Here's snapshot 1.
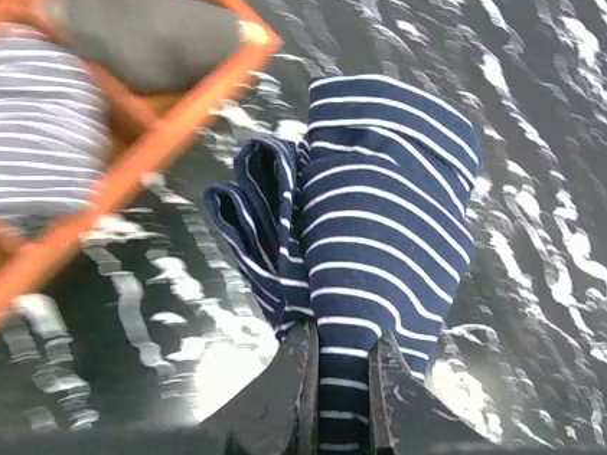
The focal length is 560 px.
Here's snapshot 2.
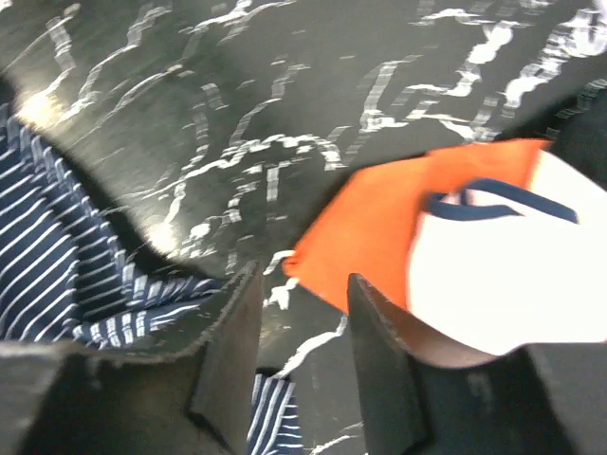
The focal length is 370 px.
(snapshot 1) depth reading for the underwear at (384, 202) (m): 0.139
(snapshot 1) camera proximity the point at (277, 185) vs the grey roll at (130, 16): point at (277, 185)
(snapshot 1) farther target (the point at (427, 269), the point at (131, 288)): point at (131, 288)
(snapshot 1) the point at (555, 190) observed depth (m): 0.452
